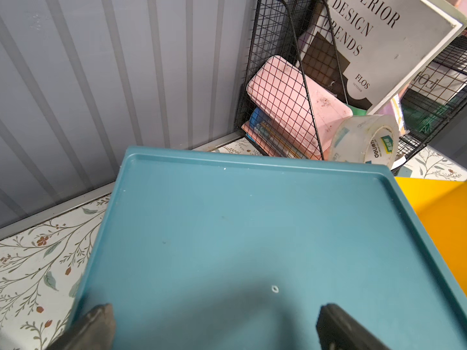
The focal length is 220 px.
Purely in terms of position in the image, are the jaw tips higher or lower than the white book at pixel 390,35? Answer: The jaw tips are lower in the image.
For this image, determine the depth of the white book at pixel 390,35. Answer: That's 0.29 m.
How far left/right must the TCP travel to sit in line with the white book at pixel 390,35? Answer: It comes to 0.24 m to the right.
